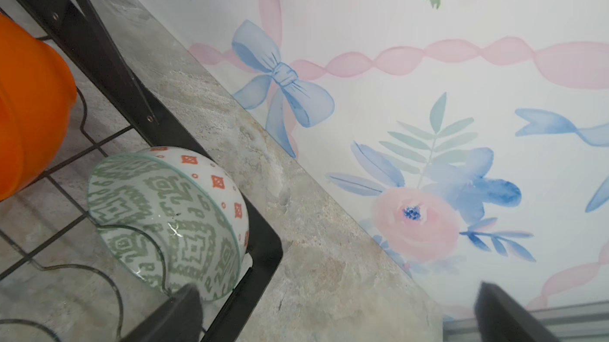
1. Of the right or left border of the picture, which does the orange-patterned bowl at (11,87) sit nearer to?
left
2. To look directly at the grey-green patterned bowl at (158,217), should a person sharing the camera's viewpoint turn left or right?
left
